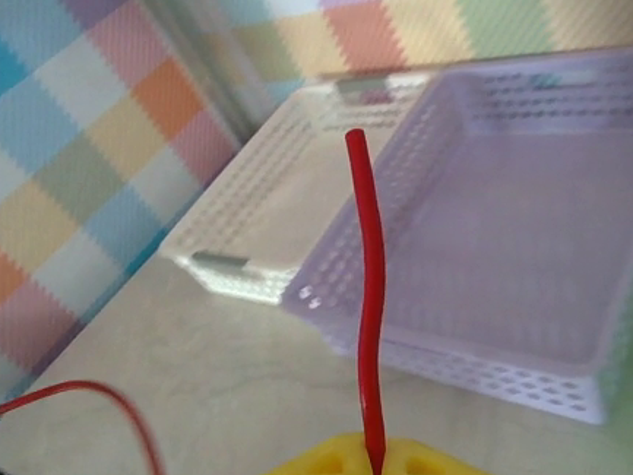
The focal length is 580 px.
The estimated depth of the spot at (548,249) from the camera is 47 centimetres.
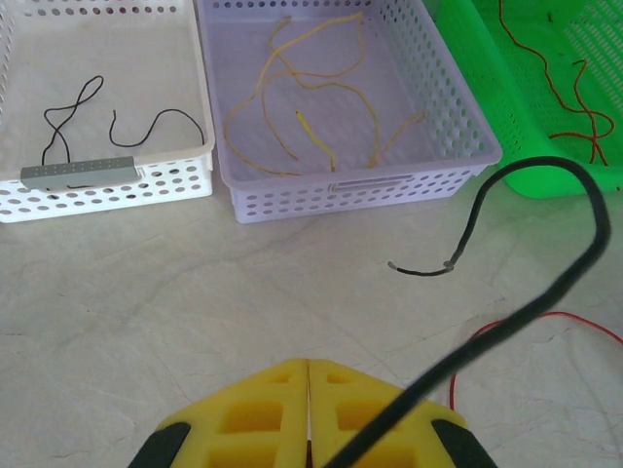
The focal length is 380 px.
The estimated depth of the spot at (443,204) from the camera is 41 centimetres.
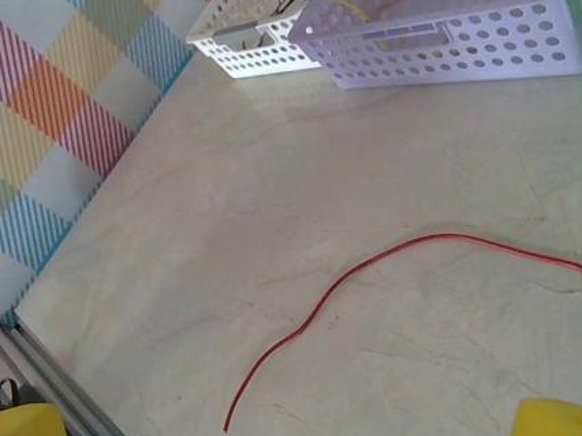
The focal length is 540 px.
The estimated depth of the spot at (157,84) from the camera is 88 centimetres.
